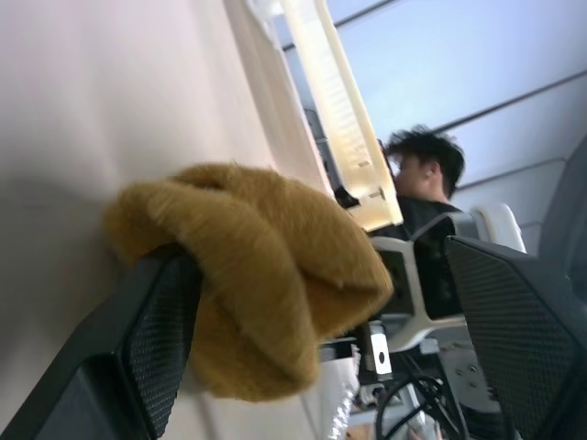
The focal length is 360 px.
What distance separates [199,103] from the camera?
0.741ft

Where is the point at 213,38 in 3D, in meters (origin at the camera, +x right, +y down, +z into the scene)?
(-0.070, -0.158, 0.308)

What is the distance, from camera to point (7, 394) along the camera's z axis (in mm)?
74

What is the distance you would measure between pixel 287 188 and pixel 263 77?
390 mm

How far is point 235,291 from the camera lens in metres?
0.09

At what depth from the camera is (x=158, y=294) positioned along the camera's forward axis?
7.0cm

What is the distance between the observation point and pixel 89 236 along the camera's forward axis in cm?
10.5

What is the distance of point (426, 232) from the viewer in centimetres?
18.5

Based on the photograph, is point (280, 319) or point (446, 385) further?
point (446, 385)

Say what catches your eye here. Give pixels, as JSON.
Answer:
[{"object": "person", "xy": [422, 170]}]

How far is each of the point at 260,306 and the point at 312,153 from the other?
54.5cm

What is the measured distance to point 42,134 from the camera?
10.4cm

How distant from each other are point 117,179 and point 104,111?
1.11 inches

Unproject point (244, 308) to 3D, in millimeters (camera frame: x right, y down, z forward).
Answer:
(-13, 23, 93)

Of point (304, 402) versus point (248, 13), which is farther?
point (248, 13)

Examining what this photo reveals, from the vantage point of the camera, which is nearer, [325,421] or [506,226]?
[506,226]

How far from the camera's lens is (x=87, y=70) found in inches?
5.19

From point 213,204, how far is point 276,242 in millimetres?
19
